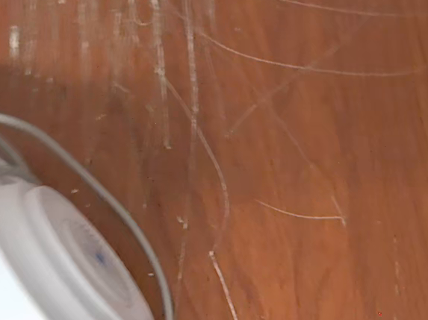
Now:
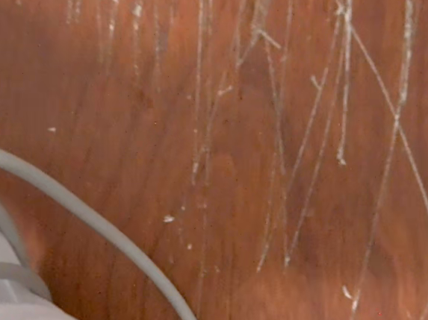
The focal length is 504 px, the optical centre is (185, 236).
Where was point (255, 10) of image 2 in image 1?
[113, 74]
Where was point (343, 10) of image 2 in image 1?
[158, 70]
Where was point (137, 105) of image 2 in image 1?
[51, 130]
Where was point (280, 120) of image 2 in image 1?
[132, 129]
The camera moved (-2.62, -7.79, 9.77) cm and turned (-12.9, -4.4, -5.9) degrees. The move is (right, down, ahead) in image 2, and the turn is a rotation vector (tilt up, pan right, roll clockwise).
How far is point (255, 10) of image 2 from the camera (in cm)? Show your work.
Match in image 1: (113, 74)
Lens distortion: small, but non-square pixels can throw off triangulation
Estimated depth ≈ 14.0 cm
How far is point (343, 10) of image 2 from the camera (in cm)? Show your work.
Match in image 1: (158, 70)
Lens distortion: small, but non-square pixels can throw off triangulation
Estimated depth ≈ 13.7 cm
